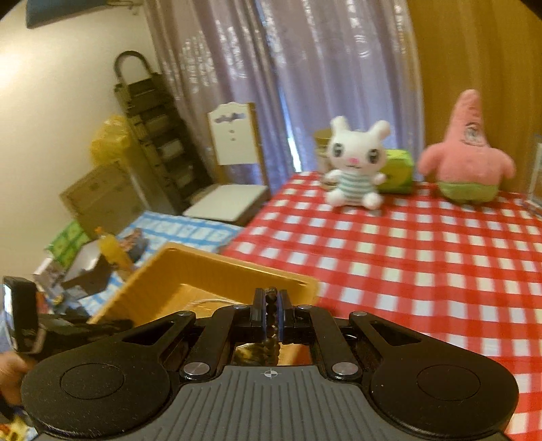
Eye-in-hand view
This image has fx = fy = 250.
(1) Let me know the depth of the point at (221, 32). In cm, please.
Solution: 129 centimeters
(2) Measure the straight-line distance from the point at (249, 167) to the point at (475, 242). In cm, please.
Solution: 169 centimeters
(3) If you measured straight from the point at (170, 63) to the point at (463, 126) with a ruler, what would you get? In cm, please.
Solution: 216 centimeters
(4) quick q: the point at (249, 167) farther from cam than the point at (463, 126)?
Solution: yes
(5) Estimate depth: the point at (170, 63). In cm, please.
Solution: 166 centimeters
